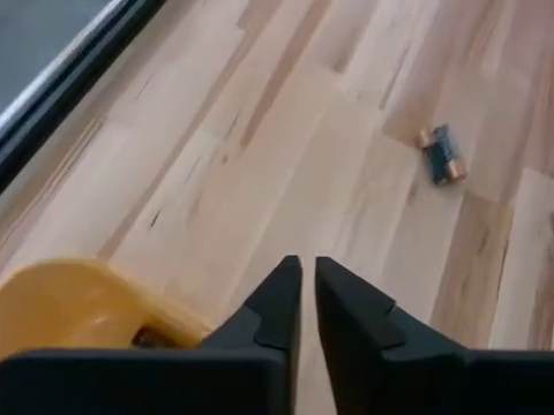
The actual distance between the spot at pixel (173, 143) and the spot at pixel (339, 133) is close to 13.8 centimeters.
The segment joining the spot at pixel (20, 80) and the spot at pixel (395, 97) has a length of 146.6 centimeters.
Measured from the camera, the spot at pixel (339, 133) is 32.0 centimeters away.
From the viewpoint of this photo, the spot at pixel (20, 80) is 132.7 centimeters away.
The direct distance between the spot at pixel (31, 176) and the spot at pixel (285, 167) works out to 19.2 centimeters.
